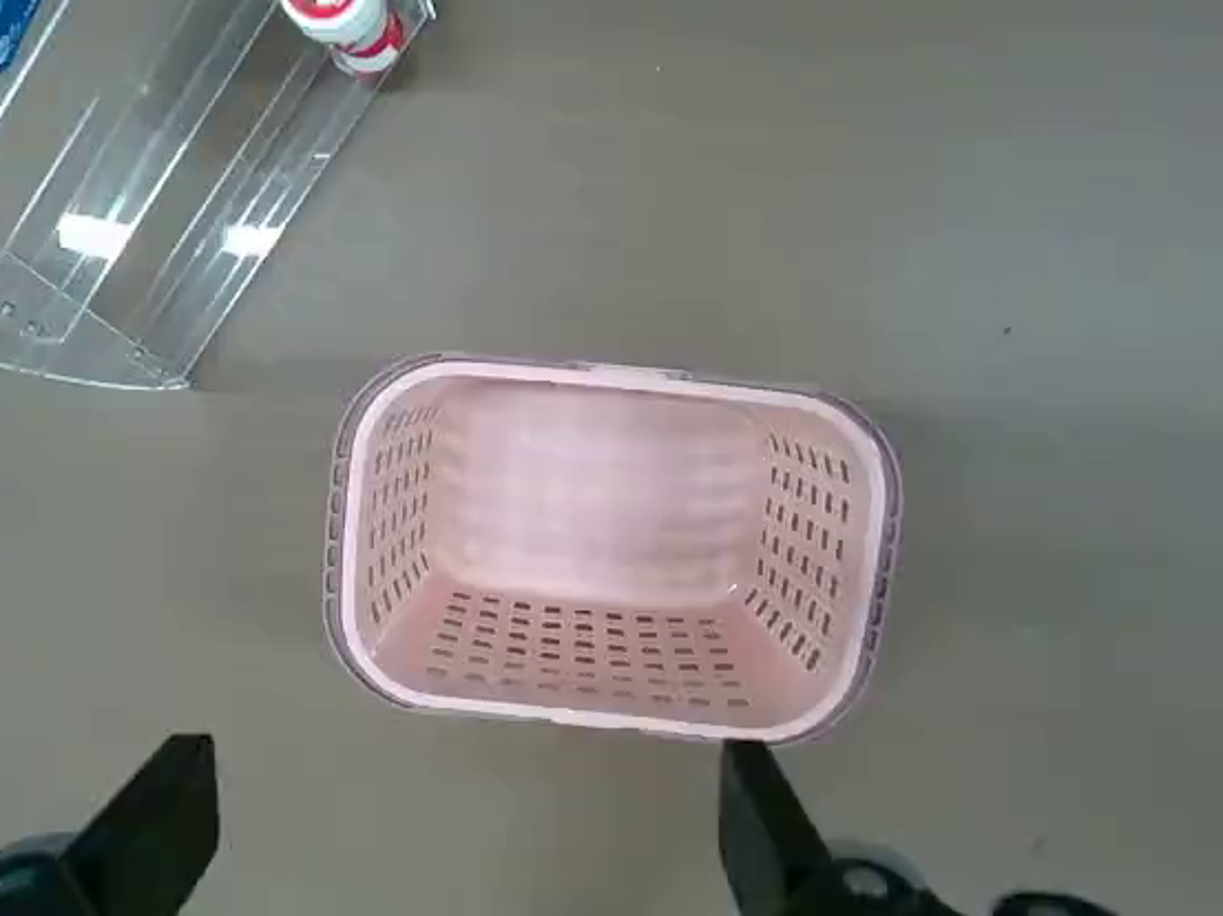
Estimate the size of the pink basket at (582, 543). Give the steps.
Real size ≈ 29.8 cm
Edge pixels: (331, 518), (889, 575)
Size in the image = √((889 − 331)² + (575 − 518)²) = 561 px
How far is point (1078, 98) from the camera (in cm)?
57.0
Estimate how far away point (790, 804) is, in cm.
11.5
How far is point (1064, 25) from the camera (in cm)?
56.3
